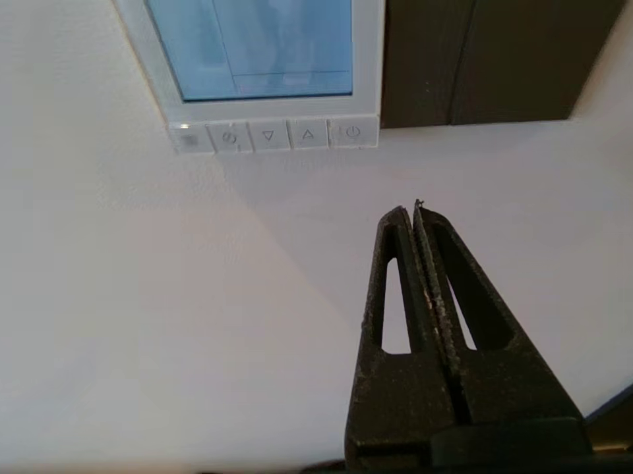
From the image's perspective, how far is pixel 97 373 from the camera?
0.387 meters

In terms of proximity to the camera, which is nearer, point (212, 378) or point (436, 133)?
point (436, 133)

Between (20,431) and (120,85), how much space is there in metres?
0.482

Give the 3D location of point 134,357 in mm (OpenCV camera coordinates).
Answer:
(-150, 99, 365)

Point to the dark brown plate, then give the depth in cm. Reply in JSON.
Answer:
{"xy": [494, 60], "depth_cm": 14.8}

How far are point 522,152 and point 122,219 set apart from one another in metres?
0.206

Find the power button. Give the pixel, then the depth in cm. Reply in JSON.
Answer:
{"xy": [353, 133], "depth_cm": 16.6}

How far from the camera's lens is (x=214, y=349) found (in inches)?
14.05

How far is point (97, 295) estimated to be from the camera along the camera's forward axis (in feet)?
0.972

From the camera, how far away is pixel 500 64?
0.149 meters

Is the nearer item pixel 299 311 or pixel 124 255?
pixel 124 255

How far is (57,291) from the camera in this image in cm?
29.3

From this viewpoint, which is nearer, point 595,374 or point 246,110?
point 246,110

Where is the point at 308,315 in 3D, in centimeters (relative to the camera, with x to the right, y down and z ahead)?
(-0.5, 5.8, 31.6)

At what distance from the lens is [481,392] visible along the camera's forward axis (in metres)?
0.072

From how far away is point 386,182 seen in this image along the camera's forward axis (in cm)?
21.2

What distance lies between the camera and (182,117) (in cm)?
16.3

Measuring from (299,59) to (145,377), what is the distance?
344 millimetres

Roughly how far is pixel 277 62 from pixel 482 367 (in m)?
0.117
